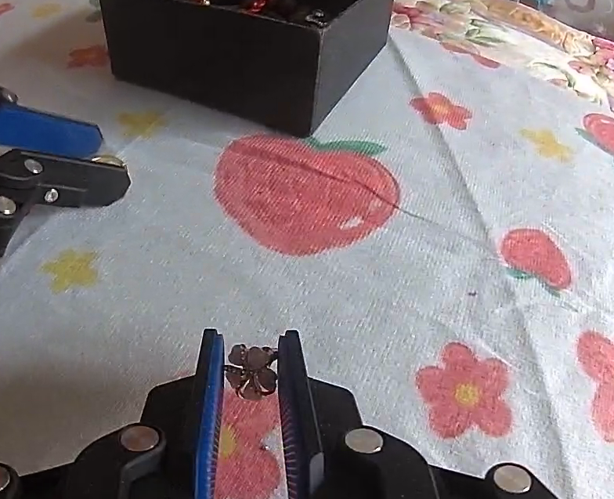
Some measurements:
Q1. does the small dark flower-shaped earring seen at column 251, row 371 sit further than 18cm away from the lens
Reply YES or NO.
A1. NO

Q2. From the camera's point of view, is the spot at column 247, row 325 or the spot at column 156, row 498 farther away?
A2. The spot at column 247, row 325 is the more distant one.

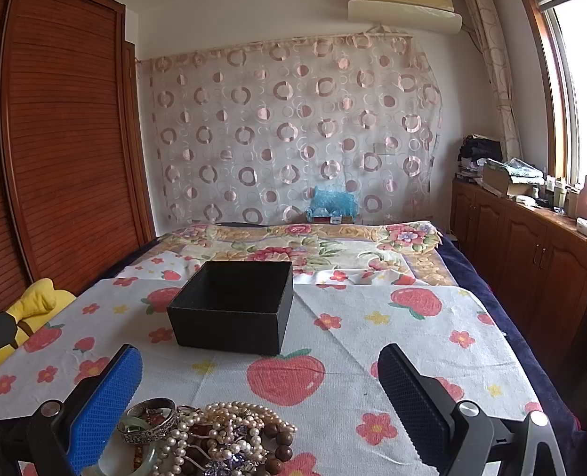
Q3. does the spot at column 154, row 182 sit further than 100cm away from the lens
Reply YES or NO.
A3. YES

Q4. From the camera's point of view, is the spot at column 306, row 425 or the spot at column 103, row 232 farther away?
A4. The spot at column 103, row 232 is the more distant one.

